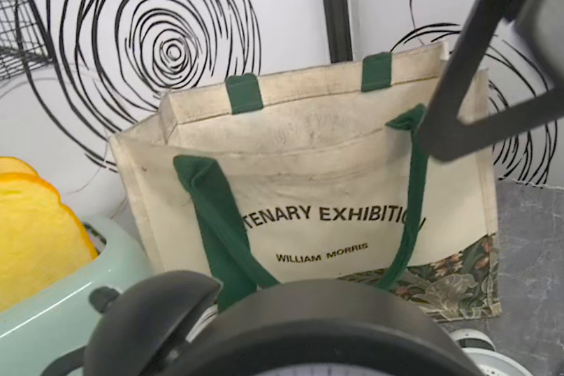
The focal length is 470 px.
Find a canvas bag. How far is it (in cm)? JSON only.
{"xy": [280, 176], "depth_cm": 34.8}
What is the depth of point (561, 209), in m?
0.612
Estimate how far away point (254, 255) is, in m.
0.408
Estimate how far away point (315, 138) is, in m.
0.584
